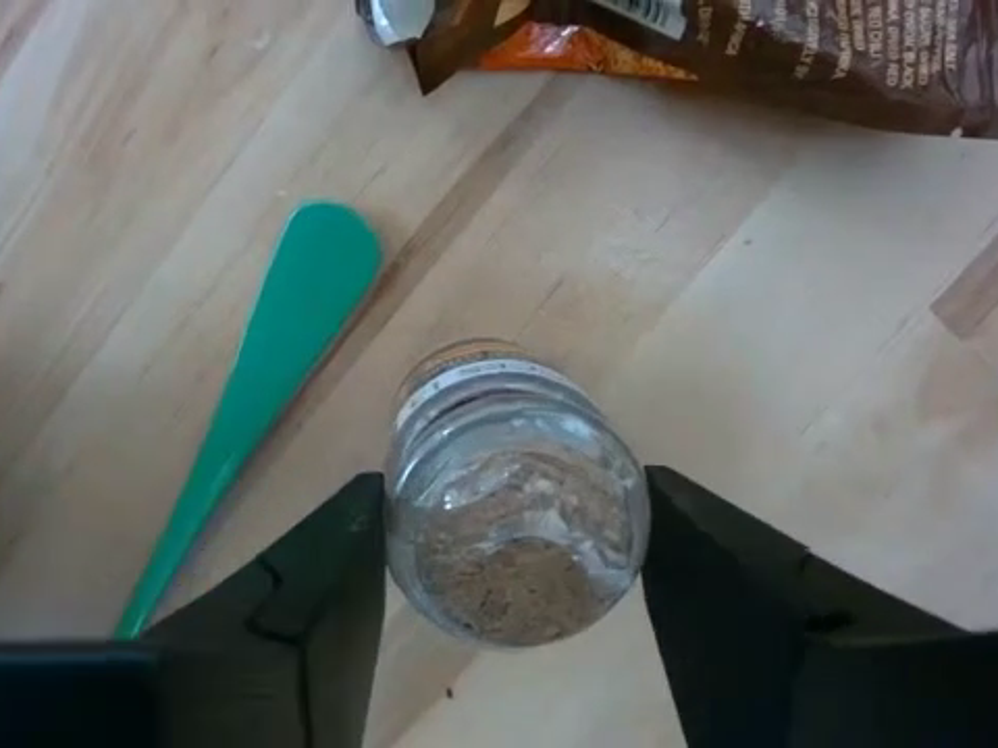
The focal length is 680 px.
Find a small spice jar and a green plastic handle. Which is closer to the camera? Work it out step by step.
Small spice jar: pixel (518, 510), depth: about 8.5 cm
Green plastic handle: pixel (321, 277), depth: about 13.5 cm
Compare the depths: 8.5 < 13.5
Closer to the camera: small spice jar
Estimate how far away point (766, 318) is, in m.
0.14
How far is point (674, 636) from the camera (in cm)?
8.6
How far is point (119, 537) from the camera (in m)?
0.15
